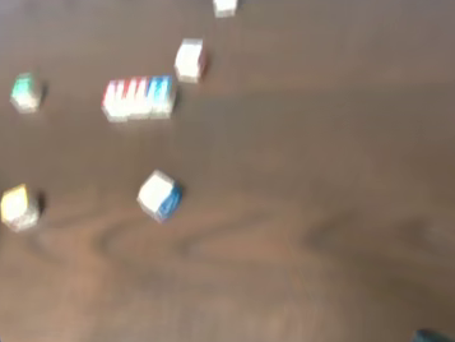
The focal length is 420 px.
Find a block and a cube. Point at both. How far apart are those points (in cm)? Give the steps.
Block: pixel (19, 207), depth: about 49.1 cm
Cube: pixel (158, 195), depth: about 45.6 cm
Offset across the image: about 16.9 cm
Depth offset = 49.1 - 45.6 = 3.5 cm
Total distance = sqrt(offset across the image^2 + depth offset^2) = sqrt(16.9^2 + 3.5^2) = 17.3 cm
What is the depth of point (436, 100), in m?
0.472
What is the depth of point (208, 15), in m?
0.633
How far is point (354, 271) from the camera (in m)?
0.399
